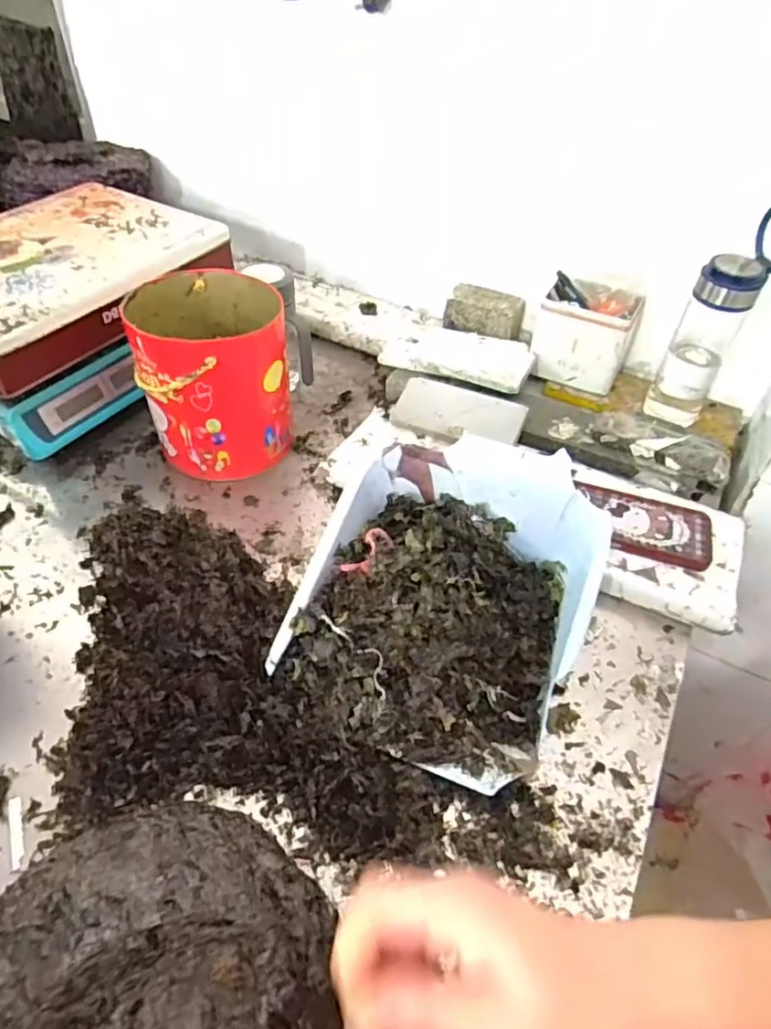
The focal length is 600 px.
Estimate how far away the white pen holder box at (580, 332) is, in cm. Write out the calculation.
Endpoints: (598, 282), (564, 388)
Real size ~ 14.7 cm
Size in pixels = sqrt((598 - 564)**2 + (388 - 282)**2) = 111 px
Depth = focal length * real size / size in pixels = 600 * 14.7 / 111 = 79.5 cm
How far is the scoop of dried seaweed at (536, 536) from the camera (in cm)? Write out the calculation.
Endpoints: (564, 451), (419, 766)
Real size ~ 30.7 cm
Size in pixels = sqrt((564 - 419)**2 + (766 - 451)**2) = 347 px
Depth = focal length * real size / size in pixels = 600 * 30.7 / 347 = 53.1 cm
